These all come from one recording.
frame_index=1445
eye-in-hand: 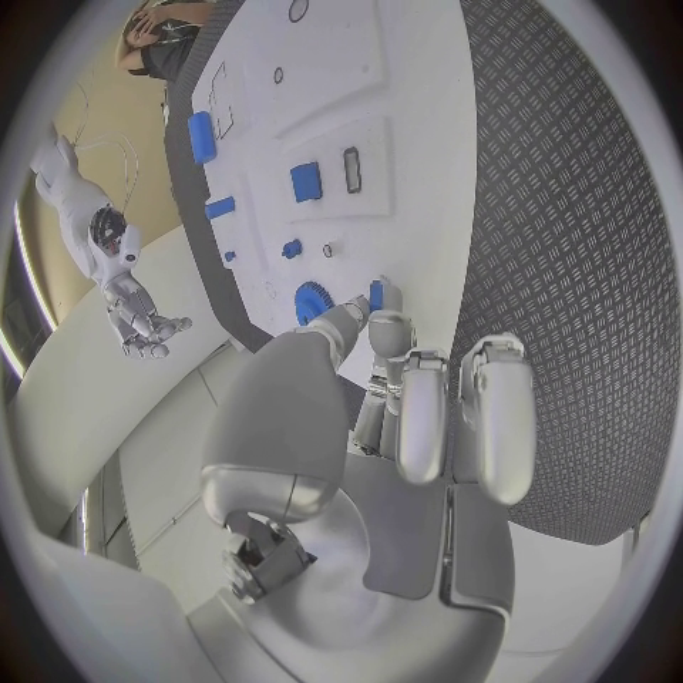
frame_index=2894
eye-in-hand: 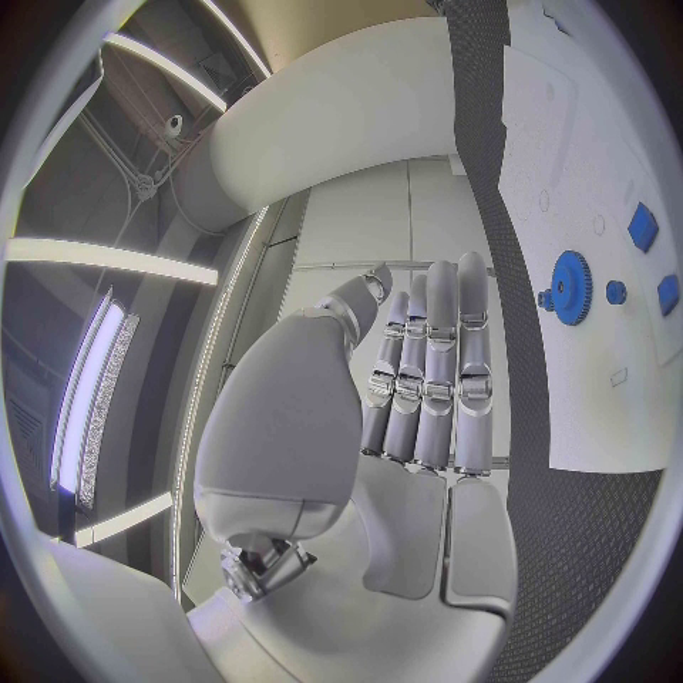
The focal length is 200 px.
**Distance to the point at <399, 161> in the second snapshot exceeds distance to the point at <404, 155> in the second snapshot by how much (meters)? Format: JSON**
{"value_m": 0.249}

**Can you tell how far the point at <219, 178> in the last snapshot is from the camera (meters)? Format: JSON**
{"value_m": 1.170}

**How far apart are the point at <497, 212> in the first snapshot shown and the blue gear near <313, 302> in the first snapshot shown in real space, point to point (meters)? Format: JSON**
{"value_m": 0.165}

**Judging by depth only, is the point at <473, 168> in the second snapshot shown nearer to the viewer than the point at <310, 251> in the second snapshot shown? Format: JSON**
{"value": true}

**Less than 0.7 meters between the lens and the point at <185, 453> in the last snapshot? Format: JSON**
{"value": false}

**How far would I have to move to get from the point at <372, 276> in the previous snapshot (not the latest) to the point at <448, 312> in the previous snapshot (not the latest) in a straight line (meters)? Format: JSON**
{"value_m": 0.064}

